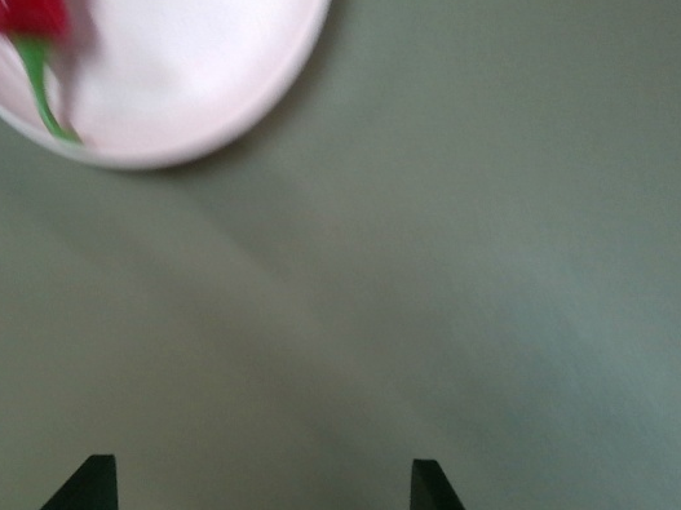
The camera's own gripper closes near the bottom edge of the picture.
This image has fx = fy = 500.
(1) Exercise: find the lateral displacement from the fingertips to the chili pepper at (26, 12). No need to be exact. Say it as you would aloud.
Solution: eleven centimetres to the left
(2) How far must the arm move sideways so the gripper is aligned with the pink plate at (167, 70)? No need to be exact. Say it as you would aloud.
Solution: five centimetres to the left
(3) In the gripper's frame, where vertically is the pink plate compared with the gripper's line of pointing? No need to be exact. Say it as you would aloud.
Solution: seventeen centimetres up
